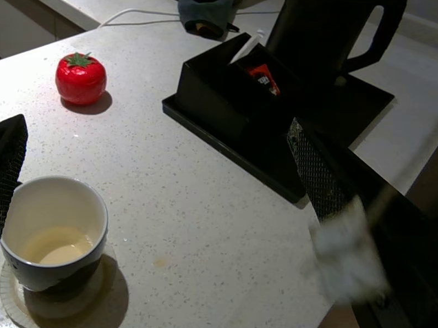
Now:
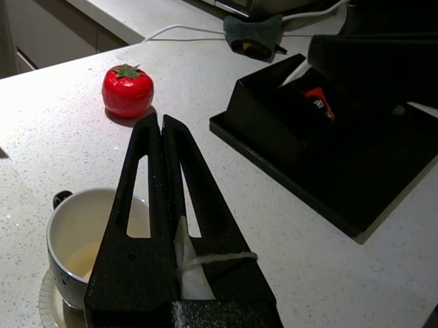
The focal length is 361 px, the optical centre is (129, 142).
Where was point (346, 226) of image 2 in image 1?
[288, 193]
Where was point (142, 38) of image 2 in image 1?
[97, 23]
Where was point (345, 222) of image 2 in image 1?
[287, 190]
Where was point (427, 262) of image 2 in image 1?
hidden
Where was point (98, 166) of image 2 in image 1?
[55, 154]
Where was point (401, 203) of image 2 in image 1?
hidden
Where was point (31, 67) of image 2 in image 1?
out of view
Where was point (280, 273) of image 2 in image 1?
[227, 242]
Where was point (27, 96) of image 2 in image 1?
out of view
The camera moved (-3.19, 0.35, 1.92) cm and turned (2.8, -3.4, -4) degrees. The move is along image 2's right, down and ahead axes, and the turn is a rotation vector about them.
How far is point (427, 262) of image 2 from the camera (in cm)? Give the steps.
Match in image 1: hidden, so can't triangulate
Depth ~ 40.4 cm
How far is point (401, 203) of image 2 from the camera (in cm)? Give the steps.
Match in image 1: hidden, so can't triangulate
Depth ~ 46.8 cm
